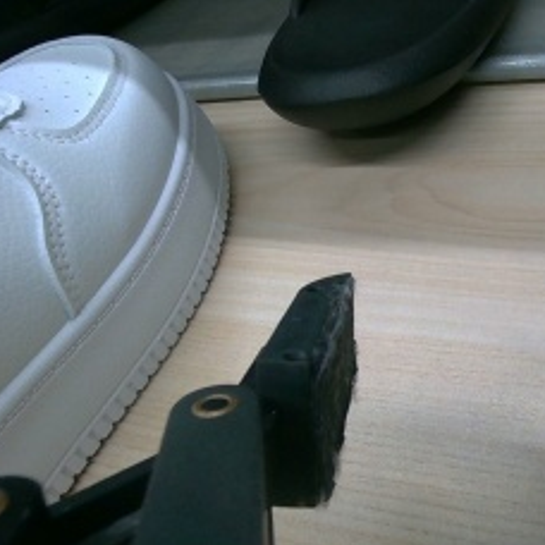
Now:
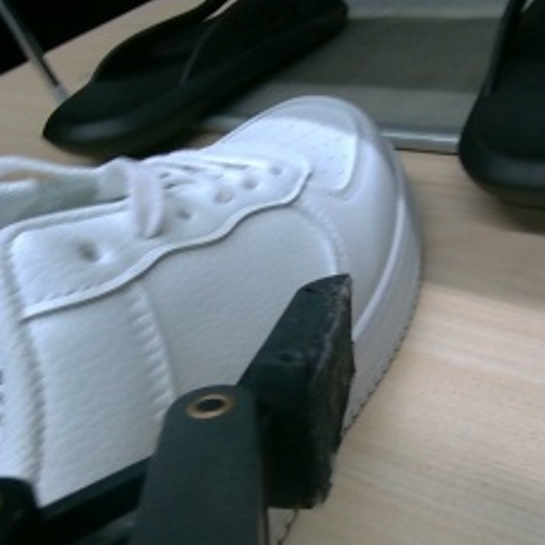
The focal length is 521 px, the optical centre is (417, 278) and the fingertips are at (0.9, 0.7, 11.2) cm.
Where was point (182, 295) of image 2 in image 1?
out of view
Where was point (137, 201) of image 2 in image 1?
out of view
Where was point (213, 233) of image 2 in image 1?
out of view
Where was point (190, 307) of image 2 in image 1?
out of view
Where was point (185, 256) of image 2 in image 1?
out of view
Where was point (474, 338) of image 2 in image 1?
[282, 290]
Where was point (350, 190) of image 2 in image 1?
[84, 129]
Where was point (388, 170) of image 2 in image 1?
[160, 110]
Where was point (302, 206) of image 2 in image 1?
out of view
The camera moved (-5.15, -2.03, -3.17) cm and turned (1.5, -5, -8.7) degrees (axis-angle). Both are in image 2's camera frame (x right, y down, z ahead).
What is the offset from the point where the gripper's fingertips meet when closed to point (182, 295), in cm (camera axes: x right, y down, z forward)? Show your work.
Same point in image 1: out of view, so can't triangulate
Depth ≈ 11.9 cm
Right of the camera = (x − centre x) × depth / focal length = (182 − 417) × 11.9 / 521 = -5.4 cm
Down from the camera = (y − centre y) × depth / focal length = (295 − 278) × 11.9 / 521 = 0.4 cm
Offset = (right, down, depth) − fingertips = (-5.4, 0.4, 11.9) − (0.9, 0.7, 11.2) = (-6.3, -0.3, 0.7) cm
Would closing now pinch that exact spot? no
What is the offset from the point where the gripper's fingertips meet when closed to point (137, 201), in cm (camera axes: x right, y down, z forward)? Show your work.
Same point in image 1: out of view, so can't triangulate
Depth ≈ 12.0 cm
Right of the camera = (x − centre x) × depth / focal length = (137 − 417) × 12.0 / 521 = -6.4 cm
Down from the camera = (y − centre y) × depth / focal length = (201 − 278) × 12.0 / 521 = -1.8 cm
Offset = (right, down, depth) − fingertips = (-6.4, -1.8, 12.0) − (0.9, 0.7, 11.2) = (-7.3, -2.5, 0.8) cm
Would closing now pinch that exact spot? no
